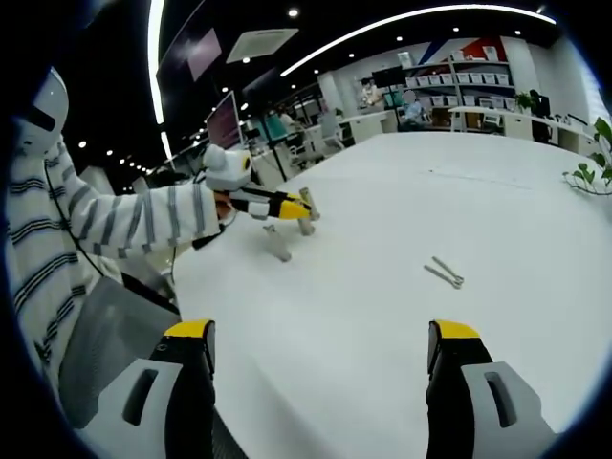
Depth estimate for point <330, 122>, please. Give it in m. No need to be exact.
2.59 m

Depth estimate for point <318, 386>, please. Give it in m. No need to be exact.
0.14 m

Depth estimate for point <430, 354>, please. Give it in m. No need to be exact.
0.11 m

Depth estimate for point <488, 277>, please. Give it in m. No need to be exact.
0.16 m

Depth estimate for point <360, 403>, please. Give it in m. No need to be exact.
0.12 m

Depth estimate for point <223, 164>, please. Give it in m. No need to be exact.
0.28 m

